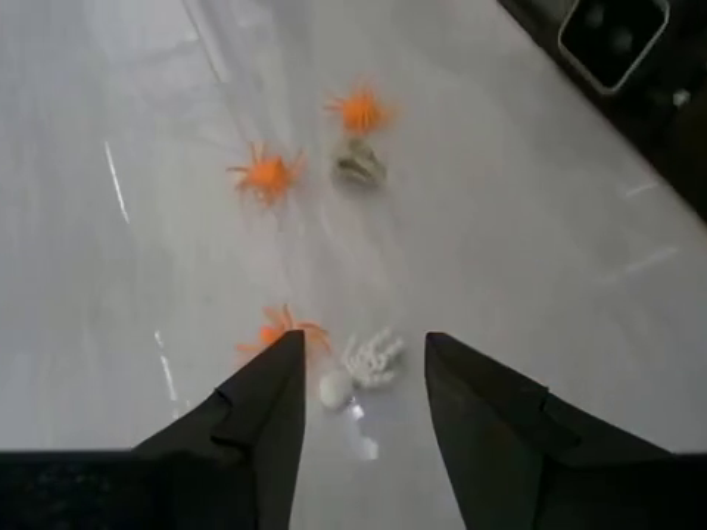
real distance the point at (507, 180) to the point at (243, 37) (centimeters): 15
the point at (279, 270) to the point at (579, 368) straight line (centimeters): 12
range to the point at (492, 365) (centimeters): 9
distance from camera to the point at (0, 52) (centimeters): 23
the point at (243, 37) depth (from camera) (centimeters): 24
